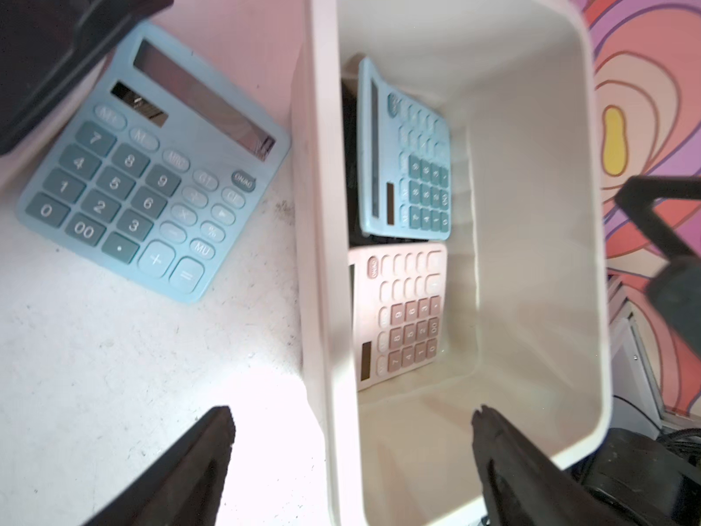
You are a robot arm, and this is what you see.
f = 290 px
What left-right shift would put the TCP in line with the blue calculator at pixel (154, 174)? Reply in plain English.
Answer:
Just about 13.2cm left.
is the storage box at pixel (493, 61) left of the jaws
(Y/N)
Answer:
N
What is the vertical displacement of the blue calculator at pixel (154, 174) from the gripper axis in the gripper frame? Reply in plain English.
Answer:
Go 4.6cm up.
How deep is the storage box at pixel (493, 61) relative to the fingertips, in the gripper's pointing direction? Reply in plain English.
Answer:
23.3cm from the fingertips.
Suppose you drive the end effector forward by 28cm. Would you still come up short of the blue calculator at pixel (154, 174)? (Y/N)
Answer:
N
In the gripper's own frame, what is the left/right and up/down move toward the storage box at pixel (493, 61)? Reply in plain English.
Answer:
It's 12.3cm right and 11.5cm up in the gripper's frame.
